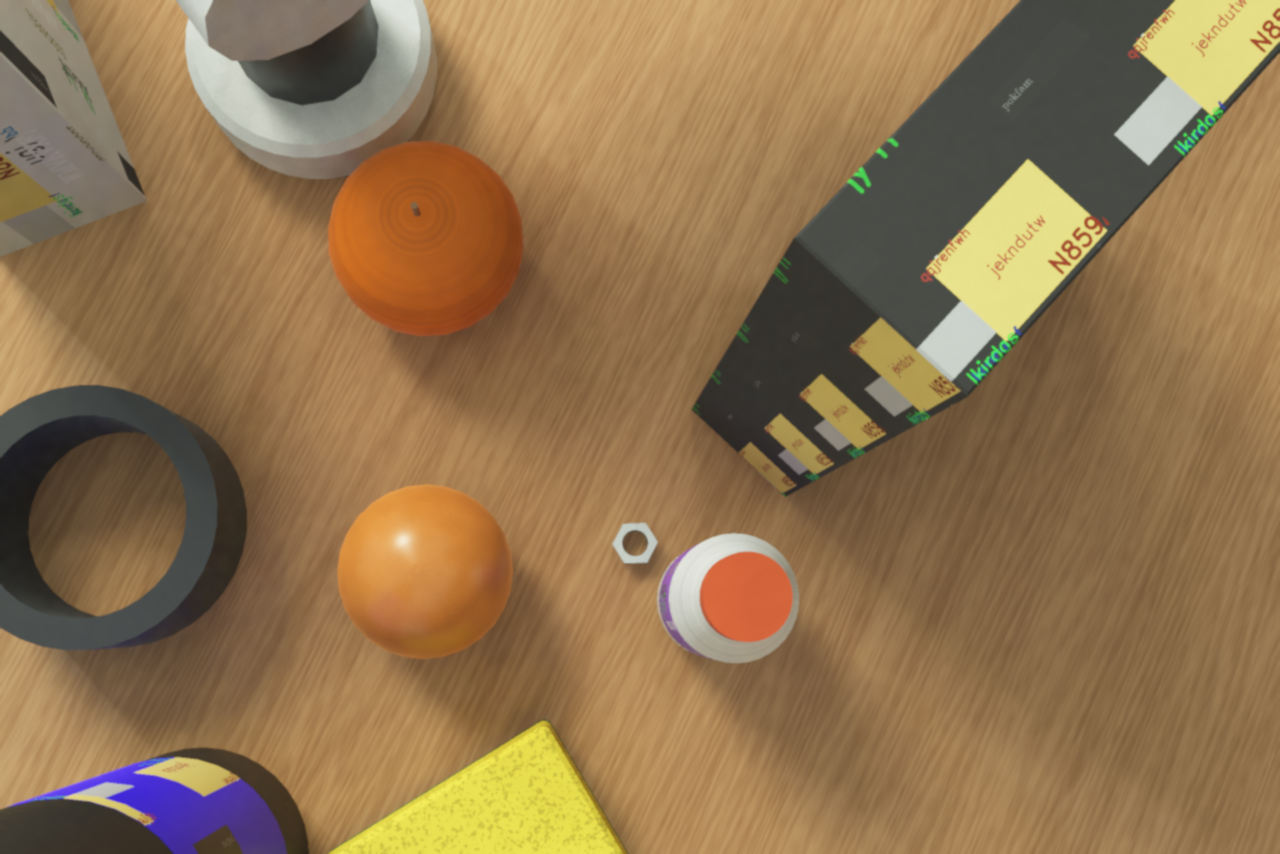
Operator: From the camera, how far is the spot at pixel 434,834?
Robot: 506 millimeters
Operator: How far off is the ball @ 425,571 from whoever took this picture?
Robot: 492 millimeters
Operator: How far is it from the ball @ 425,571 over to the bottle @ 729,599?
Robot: 115 millimeters
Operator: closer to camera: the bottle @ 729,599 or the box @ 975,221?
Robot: the box
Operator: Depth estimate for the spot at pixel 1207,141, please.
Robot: 602 millimeters
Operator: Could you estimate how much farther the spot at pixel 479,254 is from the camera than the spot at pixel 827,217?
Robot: 200 millimeters
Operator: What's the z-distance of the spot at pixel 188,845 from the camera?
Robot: 404 millimeters
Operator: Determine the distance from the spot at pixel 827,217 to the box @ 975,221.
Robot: 35 millimeters
